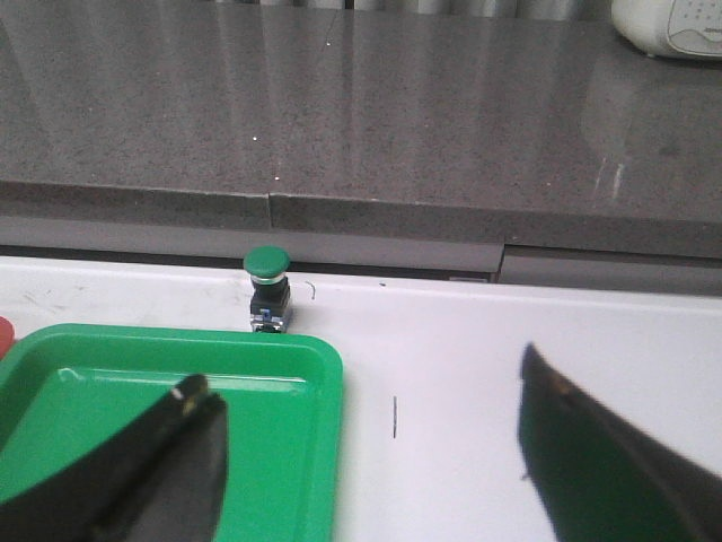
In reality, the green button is 37 mm wide.
